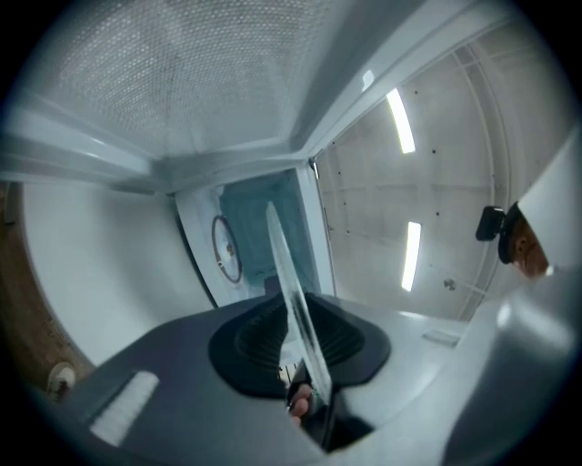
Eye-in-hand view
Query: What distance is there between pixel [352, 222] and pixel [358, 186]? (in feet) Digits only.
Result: 4.1
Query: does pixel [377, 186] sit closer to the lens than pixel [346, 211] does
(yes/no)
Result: yes
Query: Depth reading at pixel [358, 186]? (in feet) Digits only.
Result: 11.8
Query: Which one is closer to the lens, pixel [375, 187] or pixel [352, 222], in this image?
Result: pixel [375, 187]
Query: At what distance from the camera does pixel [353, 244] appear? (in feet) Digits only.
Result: 14.8
